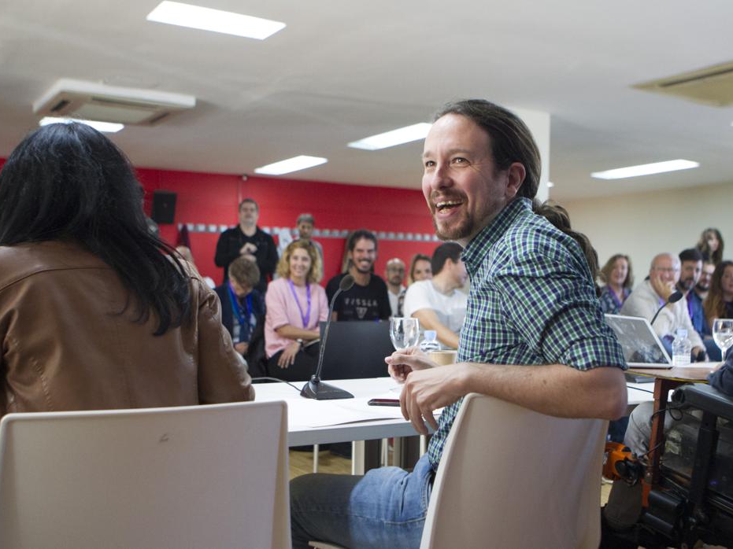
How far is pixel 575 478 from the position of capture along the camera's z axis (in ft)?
4.20

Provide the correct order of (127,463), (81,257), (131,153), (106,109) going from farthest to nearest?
(131,153) → (106,109) → (81,257) → (127,463)

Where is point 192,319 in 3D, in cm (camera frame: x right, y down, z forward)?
(-34, 9, 146)

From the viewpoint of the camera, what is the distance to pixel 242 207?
803cm

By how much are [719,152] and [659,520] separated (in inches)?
279

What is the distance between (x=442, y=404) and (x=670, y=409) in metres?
1.13

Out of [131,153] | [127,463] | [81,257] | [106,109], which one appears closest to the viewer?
[127,463]

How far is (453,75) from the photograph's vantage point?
17.1ft

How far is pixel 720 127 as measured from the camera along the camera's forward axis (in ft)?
21.9

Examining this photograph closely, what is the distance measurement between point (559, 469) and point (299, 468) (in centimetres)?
339

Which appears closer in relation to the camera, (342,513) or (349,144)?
(342,513)

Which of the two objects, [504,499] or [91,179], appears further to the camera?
[91,179]

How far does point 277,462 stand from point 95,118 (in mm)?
5910

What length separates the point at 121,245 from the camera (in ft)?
4.60

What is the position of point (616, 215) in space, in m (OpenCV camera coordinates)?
(4.28, -1.01, 12.62)

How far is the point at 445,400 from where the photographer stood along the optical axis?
128cm

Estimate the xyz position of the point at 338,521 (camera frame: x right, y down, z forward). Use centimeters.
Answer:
(-6, 52, 156)

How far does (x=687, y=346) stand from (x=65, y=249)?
2.70 m

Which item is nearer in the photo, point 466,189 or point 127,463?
point 127,463

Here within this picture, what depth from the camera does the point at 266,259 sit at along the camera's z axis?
26.9 feet

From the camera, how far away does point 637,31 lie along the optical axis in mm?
4191

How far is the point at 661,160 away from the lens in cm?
879

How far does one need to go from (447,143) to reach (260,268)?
6780mm
